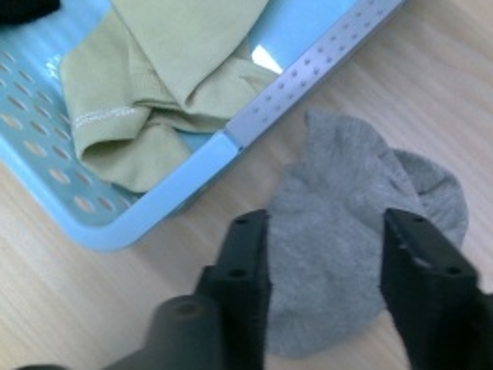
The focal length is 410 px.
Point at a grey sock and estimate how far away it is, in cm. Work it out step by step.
Pixel: (335, 247)
Endpoints: (311, 354), (396, 151)
Apparent size = sqrt((396 - 311)**2 + (354 - 151)**2) = 220 px
Physical size ~ 11.6 cm
Depth = focal length * physical size / apparent size = 410 * 11.6 / 220 = 21.6 cm
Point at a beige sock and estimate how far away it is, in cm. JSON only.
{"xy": [155, 58], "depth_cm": 20.8}
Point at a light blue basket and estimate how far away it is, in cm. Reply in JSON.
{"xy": [176, 195], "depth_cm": 14.1}
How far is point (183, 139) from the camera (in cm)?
22.0
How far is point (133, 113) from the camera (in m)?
0.202
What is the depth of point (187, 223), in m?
0.226
